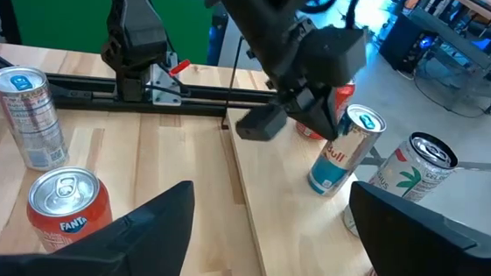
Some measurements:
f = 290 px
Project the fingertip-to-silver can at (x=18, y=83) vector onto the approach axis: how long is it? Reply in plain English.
0.221 meters along the approach axis.
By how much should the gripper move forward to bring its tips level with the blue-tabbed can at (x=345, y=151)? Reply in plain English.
About 0.244 meters.
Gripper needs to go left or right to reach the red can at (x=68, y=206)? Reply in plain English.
Left, as far as I can tell.
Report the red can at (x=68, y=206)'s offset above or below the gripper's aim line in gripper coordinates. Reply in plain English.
For the arm to point straight at the red can at (x=68, y=206), its up/down shift in the gripper frame is 0.078 meters down.
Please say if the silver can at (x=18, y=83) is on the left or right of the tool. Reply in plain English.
Going by the photo, left.
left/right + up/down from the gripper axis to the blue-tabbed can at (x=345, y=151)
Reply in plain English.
It's 0.108 meters to the right and 0.077 meters down.
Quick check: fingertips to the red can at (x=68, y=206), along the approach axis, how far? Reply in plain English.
Approximately 0.114 meters.
